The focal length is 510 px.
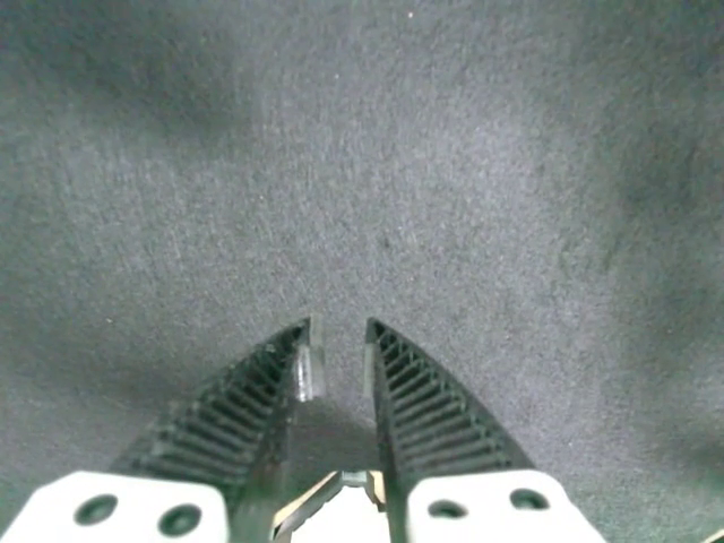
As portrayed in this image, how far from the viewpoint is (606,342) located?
0.198 meters

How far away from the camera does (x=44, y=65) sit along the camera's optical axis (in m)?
0.147

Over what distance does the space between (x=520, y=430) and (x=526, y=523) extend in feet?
0.533

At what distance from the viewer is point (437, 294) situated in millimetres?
187

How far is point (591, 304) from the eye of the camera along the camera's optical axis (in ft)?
0.621

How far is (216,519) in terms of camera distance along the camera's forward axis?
0.071 m

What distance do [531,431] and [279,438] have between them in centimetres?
15.0

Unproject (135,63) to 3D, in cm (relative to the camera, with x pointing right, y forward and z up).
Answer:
(-6.5, 14.7, 5.9)

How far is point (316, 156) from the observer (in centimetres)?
16.1

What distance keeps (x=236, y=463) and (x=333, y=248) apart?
9.9 cm

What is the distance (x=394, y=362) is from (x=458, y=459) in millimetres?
32

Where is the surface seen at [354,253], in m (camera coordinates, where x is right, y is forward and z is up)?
(-0.003, 0.178, 0.006)

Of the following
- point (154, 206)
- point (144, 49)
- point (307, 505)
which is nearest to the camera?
point (144, 49)

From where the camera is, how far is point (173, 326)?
7.58 inches

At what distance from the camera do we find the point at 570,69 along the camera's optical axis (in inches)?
5.85

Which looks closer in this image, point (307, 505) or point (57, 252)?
point (57, 252)

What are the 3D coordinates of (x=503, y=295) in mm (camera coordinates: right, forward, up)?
(52, 187, -9)

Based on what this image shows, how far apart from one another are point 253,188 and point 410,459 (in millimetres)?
109

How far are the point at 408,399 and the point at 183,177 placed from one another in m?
0.108

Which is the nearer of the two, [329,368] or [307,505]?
[329,368]

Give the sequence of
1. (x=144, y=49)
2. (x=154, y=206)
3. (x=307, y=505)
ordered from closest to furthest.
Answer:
(x=144, y=49), (x=154, y=206), (x=307, y=505)

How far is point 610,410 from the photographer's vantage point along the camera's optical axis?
0.710ft

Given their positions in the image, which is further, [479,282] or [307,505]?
[307,505]
